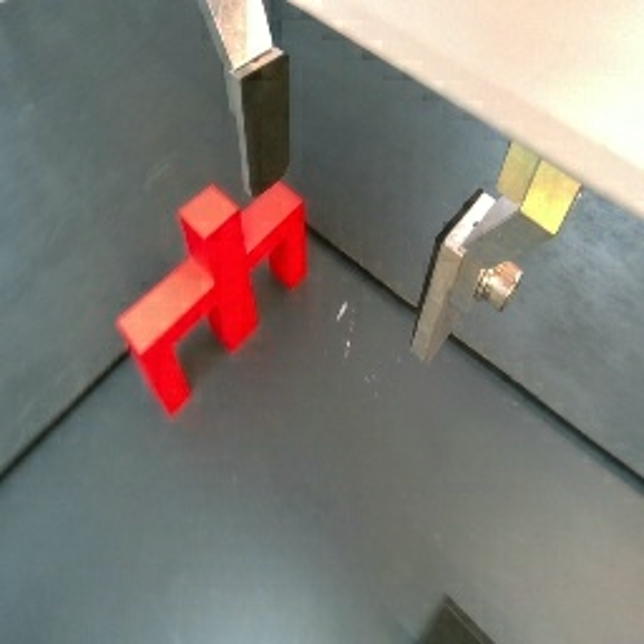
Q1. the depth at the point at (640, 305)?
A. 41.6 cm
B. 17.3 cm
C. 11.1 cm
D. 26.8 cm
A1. D.

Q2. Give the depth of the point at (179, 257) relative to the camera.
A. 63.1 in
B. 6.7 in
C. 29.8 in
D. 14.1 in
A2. D.

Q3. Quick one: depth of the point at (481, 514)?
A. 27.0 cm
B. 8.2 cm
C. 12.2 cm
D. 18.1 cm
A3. A.

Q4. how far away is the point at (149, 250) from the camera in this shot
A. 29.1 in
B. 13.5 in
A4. B.

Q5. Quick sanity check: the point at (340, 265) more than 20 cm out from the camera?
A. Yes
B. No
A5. A.

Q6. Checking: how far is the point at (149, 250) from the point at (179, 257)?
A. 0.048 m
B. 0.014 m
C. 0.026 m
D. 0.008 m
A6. C.

